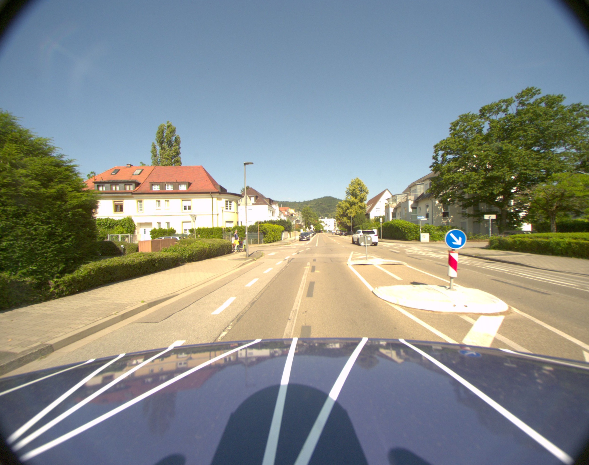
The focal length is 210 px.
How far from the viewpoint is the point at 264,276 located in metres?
7.79

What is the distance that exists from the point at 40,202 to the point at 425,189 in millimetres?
37728

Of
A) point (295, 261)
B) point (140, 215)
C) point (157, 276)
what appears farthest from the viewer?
point (140, 215)

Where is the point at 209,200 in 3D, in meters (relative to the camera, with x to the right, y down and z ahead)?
(-12.15, -4.81, 29.24)

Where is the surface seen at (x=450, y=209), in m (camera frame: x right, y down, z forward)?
(21.81, -3.54, 29.04)

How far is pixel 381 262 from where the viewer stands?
28.9 ft

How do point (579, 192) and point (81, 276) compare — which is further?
point (579, 192)

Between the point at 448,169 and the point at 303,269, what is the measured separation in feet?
86.8

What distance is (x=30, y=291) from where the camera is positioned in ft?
14.5

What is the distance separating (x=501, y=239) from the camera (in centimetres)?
1360

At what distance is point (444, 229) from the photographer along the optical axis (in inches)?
933

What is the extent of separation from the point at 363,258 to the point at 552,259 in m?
8.05

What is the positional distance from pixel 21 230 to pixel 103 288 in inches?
89.7

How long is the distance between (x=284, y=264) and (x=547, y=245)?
1375cm

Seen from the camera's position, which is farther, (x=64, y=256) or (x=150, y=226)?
(x=150, y=226)

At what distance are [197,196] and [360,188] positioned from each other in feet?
184

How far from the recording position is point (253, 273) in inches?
333

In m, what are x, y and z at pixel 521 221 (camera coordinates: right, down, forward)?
(24.67, -1.46, 22.62)

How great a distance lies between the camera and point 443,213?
29.1 metres

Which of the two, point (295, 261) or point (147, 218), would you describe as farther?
point (147, 218)

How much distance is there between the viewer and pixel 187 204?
29.3 meters

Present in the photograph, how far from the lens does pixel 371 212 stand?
2772 inches

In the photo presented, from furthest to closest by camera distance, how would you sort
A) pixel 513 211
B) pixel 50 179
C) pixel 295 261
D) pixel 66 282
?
pixel 513 211
pixel 295 261
pixel 50 179
pixel 66 282
